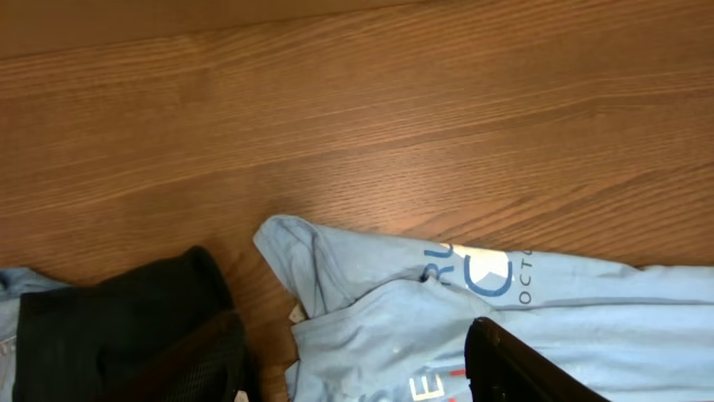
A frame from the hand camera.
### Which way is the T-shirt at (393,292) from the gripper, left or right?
Right

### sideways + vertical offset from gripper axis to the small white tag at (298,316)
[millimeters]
Left: 64 millimeters, then down: 208 millimeters

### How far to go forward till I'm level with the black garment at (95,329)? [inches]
4.9 inches

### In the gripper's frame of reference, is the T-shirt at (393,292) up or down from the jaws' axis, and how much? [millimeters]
Down: 181 millimeters

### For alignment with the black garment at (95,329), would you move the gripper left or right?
Left

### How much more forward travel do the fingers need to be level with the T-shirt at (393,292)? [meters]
0.231 meters

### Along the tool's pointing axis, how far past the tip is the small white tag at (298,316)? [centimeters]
22.3 centimeters

